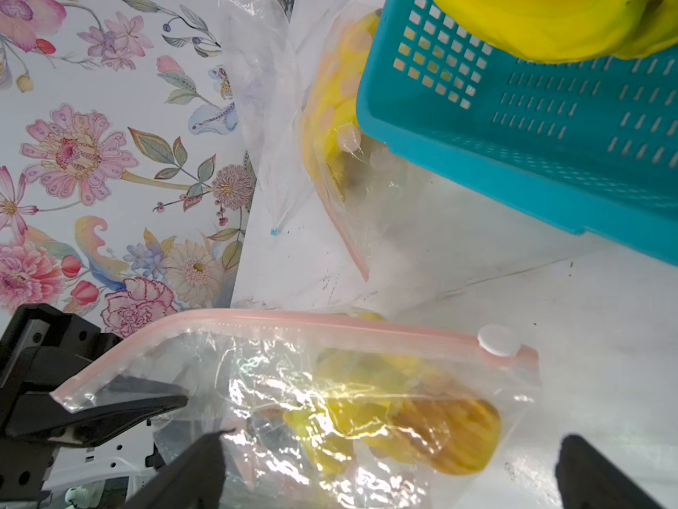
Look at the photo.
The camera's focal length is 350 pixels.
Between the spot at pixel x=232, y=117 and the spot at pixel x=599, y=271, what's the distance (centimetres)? 76.1 cm
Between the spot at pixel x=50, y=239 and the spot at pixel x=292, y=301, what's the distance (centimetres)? 46.6 cm
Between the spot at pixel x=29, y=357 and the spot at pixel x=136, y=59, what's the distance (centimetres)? 63.4 cm
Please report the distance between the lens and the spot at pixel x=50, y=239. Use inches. 27.8 in
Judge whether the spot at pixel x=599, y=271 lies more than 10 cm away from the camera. yes
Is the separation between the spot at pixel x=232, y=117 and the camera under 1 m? yes
